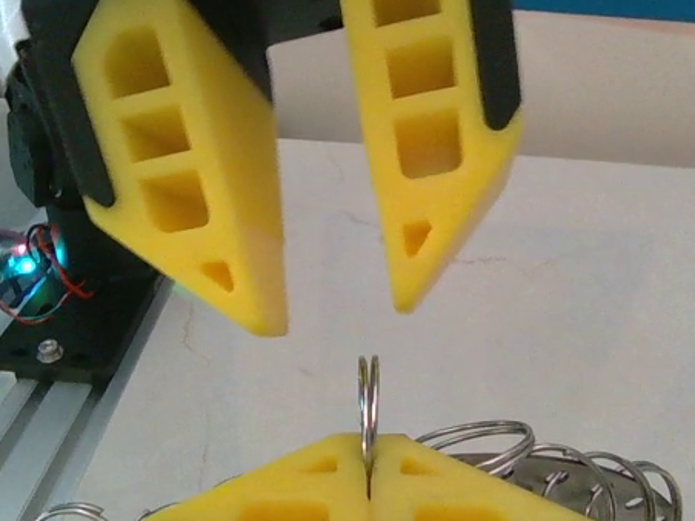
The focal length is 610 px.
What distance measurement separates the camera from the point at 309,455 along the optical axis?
0.083 meters

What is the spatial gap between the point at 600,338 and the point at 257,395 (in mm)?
219

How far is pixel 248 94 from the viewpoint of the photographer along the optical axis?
0.130m

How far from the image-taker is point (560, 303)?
413mm

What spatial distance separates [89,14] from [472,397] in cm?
28.9

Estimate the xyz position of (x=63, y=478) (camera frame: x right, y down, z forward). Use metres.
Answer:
(-0.134, 0.103, 0.289)

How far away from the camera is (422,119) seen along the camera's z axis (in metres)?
0.097

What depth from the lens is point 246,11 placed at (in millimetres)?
138

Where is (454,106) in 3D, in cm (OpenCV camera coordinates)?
(1.7, -2.4, 9.5)

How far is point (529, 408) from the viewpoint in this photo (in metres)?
0.333

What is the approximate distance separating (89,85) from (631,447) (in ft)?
1.027

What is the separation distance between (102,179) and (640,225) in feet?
1.634

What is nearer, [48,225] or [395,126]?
[395,126]

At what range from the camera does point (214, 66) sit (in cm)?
11.1

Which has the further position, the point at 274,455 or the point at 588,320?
the point at 588,320

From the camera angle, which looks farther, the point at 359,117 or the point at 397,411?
the point at 359,117

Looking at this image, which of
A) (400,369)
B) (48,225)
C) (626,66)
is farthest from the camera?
(626,66)

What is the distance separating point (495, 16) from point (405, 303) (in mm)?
48

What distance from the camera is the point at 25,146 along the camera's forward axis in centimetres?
31.4

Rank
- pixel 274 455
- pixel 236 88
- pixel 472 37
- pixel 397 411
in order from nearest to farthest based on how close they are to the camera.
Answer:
pixel 472 37
pixel 236 88
pixel 274 455
pixel 397 411

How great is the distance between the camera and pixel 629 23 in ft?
1.960

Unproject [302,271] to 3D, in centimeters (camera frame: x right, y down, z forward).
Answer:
(-3.2, 0.7, 43.0)

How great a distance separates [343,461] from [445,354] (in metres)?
0.293
